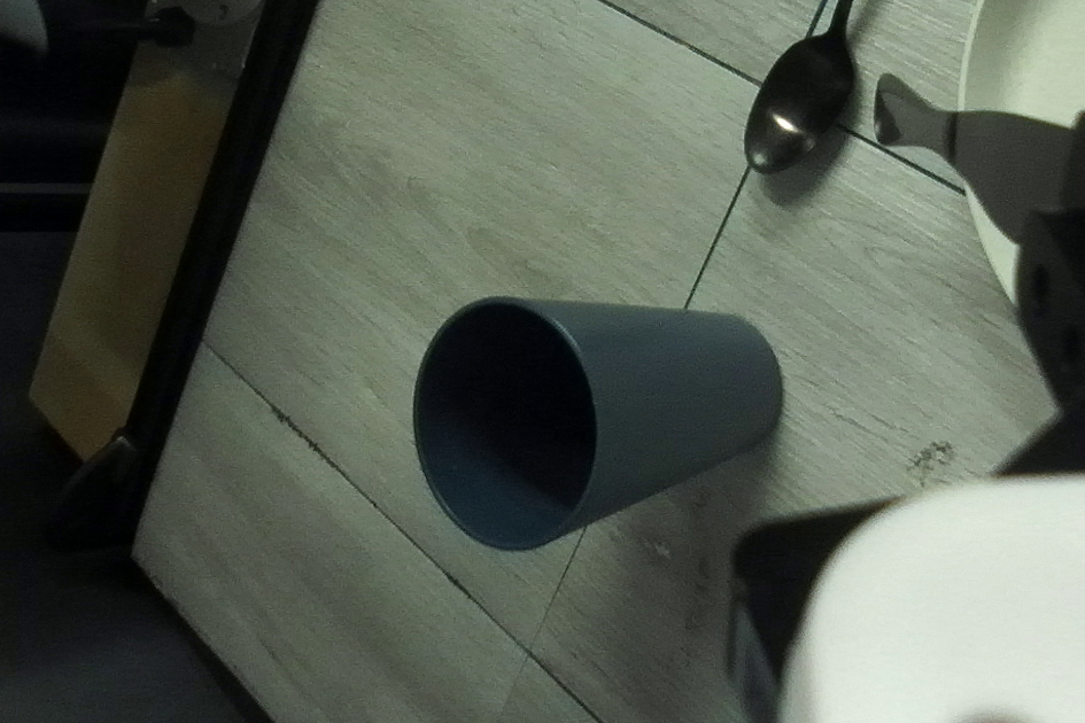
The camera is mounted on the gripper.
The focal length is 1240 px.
Measured from the camera, the cup is 43.7 cm away.
Side to side, the width of the cup is about 8.1 cm.
From where the picture was taken, the spoon near [803, 94] is about 53.0 cm away.
